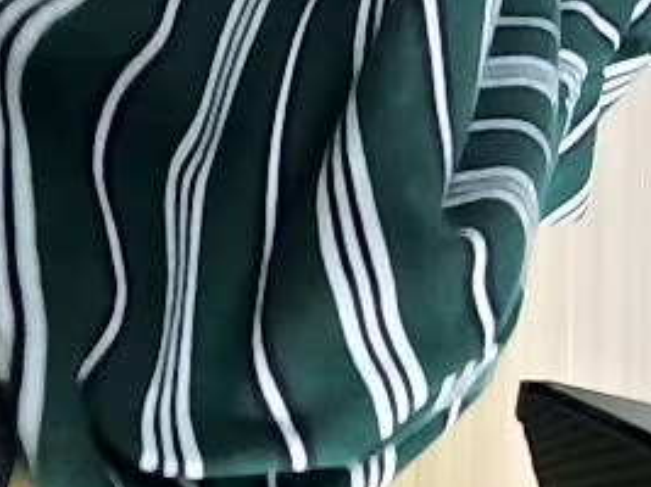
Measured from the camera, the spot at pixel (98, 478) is 4 inches away.
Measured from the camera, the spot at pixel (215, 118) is 4 inches away.
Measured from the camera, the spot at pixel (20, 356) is 3 inches away.
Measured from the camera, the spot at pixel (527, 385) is 4 inches away.
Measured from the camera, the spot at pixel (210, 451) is 4 inches away.
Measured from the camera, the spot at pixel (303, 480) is 5 inches away.
